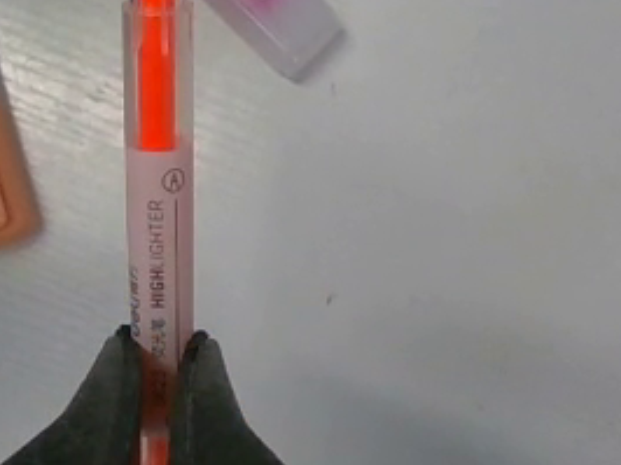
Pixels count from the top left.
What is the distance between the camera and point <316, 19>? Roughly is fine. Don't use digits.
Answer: twenty-six centimetres
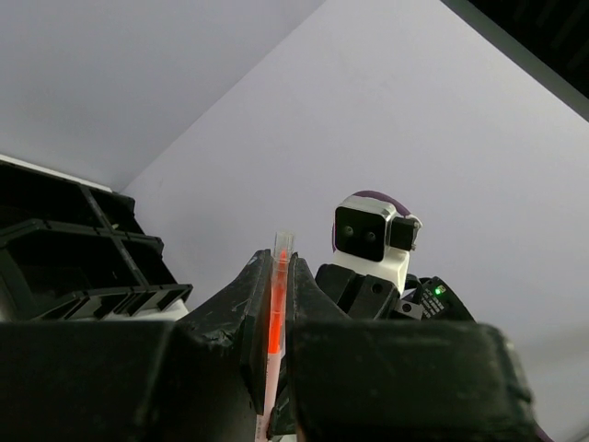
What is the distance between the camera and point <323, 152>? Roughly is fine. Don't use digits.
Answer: eighty-one centimetres
